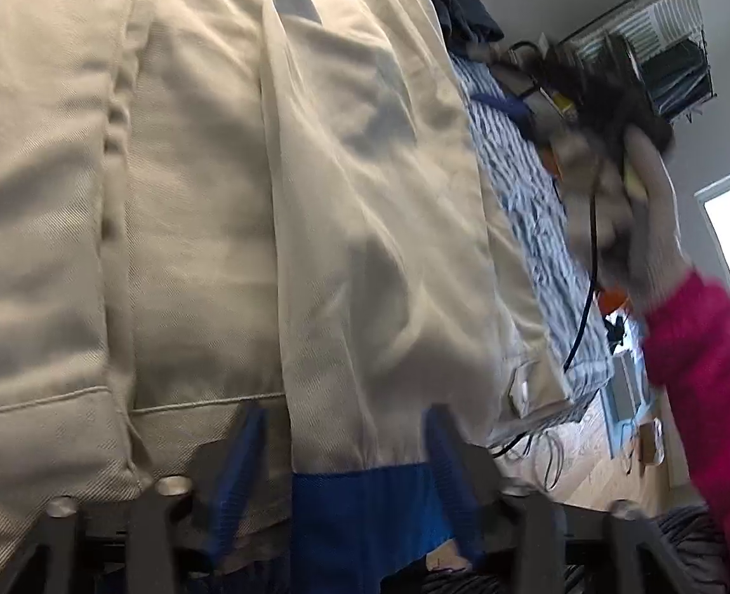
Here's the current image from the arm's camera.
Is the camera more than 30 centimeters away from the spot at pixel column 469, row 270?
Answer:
Nope.
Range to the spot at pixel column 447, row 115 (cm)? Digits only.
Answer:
30.5
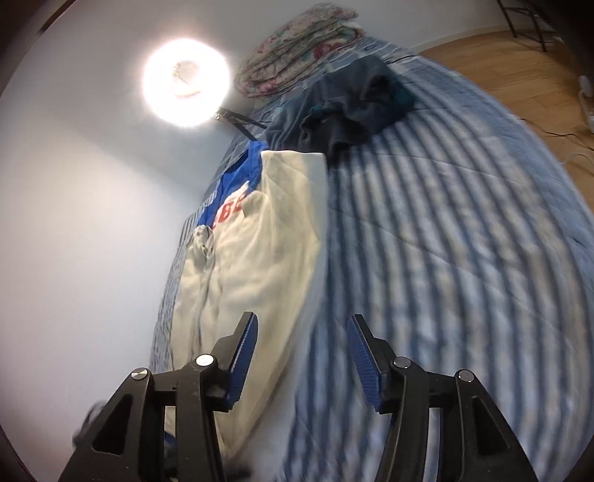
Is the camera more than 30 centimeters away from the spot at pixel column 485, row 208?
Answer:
Nope.
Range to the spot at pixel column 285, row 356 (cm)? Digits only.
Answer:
22.6
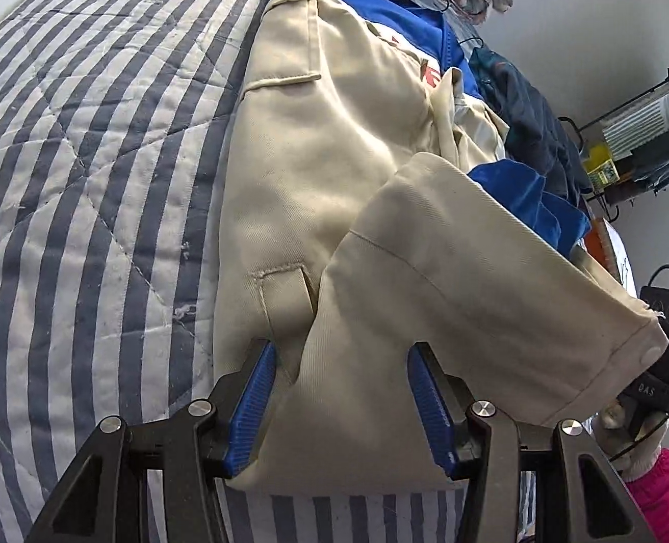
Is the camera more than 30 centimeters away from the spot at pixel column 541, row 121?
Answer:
Yep.
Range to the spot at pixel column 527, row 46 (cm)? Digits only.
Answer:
119.4
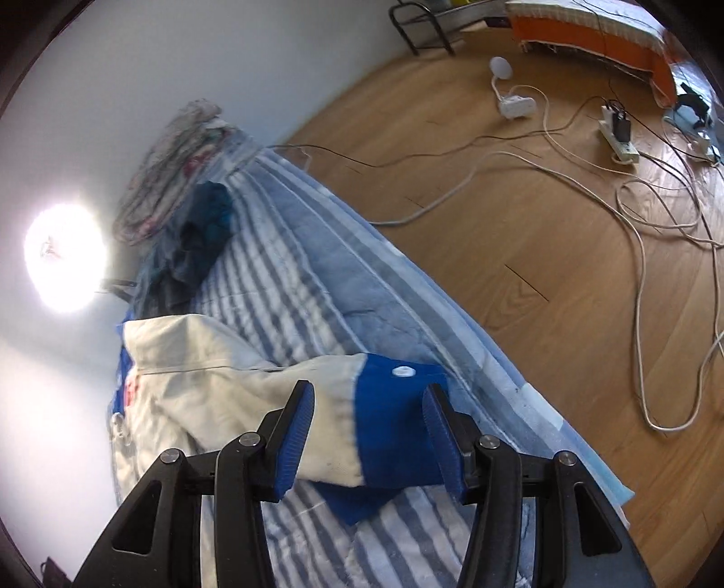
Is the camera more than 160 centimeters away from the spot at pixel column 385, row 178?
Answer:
Nope.
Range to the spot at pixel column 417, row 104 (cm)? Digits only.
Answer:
89.5
